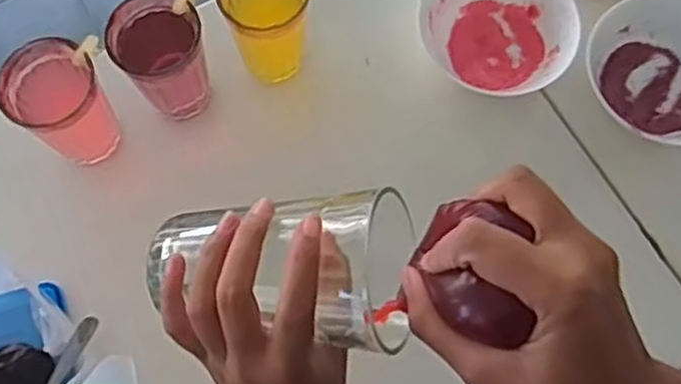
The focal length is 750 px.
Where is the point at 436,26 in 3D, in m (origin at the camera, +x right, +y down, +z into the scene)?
(0.094, -0.163, 0.723)

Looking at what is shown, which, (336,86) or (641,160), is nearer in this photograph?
(641,160)

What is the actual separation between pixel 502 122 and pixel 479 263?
453 mm

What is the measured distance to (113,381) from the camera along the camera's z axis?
43.1 cm

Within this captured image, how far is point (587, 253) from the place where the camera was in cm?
31.4

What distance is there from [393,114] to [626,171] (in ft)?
0.723

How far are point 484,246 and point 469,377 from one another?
0.062m

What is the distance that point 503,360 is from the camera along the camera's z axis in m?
0.323

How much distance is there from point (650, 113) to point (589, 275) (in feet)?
1.545

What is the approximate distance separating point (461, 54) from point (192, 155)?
0.280 m

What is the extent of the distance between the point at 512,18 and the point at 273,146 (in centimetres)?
27.1

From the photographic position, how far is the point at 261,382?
0.362m

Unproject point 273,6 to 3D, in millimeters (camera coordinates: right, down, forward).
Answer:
(-59, -166, 653)

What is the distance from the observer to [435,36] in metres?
0.723

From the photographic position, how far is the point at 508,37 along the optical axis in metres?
0.739

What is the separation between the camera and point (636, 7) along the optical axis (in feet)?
2.409

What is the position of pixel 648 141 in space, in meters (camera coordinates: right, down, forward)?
(0.266, -0.045, 0.659)

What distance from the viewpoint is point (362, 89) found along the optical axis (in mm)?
740

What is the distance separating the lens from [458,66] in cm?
72.0
